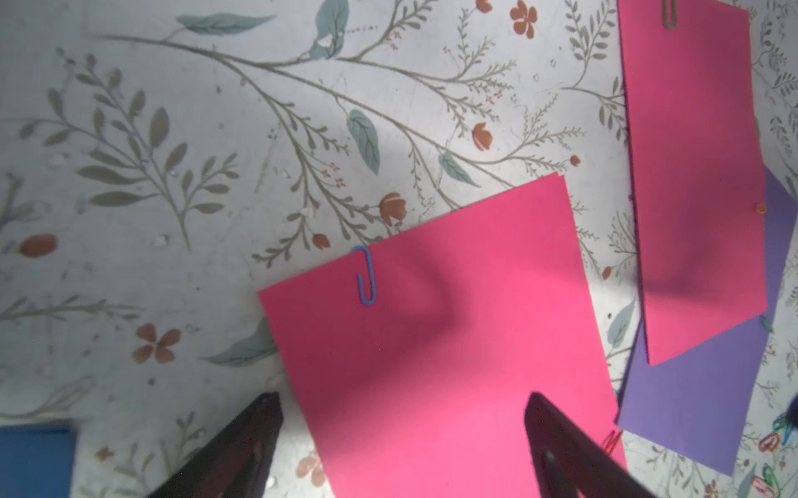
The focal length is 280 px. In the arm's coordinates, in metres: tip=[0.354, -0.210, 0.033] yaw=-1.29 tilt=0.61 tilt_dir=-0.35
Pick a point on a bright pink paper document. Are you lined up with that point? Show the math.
Bright pink paper document: at (454, 345)
Going straight down, the gripper lands at: (381, 383)
Gap right in the image ≈ 0.032 m
Gap up in the image ≈ 0.010 m
Image right, in the arm's axes = (cos(yaw), sin(yaw)) = (cos(-1.29), sin(-1.29)) = (0.277, -0.961)
Image up, in the arm's axes = (-sin(yaw), cos(yaw)) = (0.961, 0.277)
Move = gap right × image right + gap up × image up = 0.032 × (0.277, -0.961) + 0.010 × (0.961, 0.277) = (0.018, -0.028) m
Goal = tip + move = (0.354, -0.210) + (0.018, -0.028) = (0.372, -0.238) m
Distance to move = √(0.018² + (-0.028)²) = 0.033 m
Lined up (within 0.02 m)? 0.033 ≥ 0.02, so no
